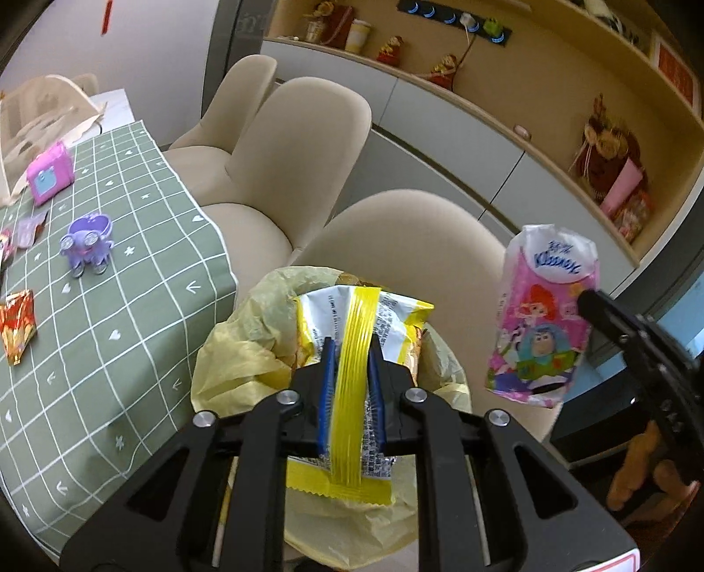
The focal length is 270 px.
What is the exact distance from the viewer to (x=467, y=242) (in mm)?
265

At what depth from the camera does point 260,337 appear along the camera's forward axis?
0.605ft

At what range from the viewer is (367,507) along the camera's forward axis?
0.423 ft

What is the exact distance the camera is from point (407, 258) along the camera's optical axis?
300mm

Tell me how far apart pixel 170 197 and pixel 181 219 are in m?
0.054

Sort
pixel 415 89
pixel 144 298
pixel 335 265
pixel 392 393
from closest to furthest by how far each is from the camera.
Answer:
pixel 392 393 → pixel 144 298 → pixel 335 265 → pixel 415 89

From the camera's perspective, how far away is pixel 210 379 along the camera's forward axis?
0.578 ft

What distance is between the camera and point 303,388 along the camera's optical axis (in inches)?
3.30

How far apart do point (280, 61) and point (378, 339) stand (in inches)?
50.73

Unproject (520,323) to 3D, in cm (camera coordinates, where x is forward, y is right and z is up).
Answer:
(14.7, 11.0, -2.7)

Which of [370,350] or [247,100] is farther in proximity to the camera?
[247,100]

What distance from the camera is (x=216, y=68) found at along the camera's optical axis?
1.219m

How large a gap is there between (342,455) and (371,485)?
0.063ft

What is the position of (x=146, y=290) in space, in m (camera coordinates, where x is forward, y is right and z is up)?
(0.220, -0.207, -0.010)

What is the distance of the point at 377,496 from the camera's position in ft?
0.279

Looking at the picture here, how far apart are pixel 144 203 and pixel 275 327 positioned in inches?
11.14

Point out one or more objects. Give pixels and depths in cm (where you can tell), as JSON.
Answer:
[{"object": "pink box", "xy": [49, 174]}, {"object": "yellow snack wrapper", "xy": [359, 335], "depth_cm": 11.5}, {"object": "red-orange wrapper", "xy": [18, 326]}, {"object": "green checked tablecloth", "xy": [132, 308], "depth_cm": 20.3}, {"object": "beige chair", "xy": [409, 238], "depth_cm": 29.6}, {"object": "yellow trash bag", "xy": [247, 365], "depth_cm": 16.4}]

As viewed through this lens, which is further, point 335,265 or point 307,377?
point 335,265
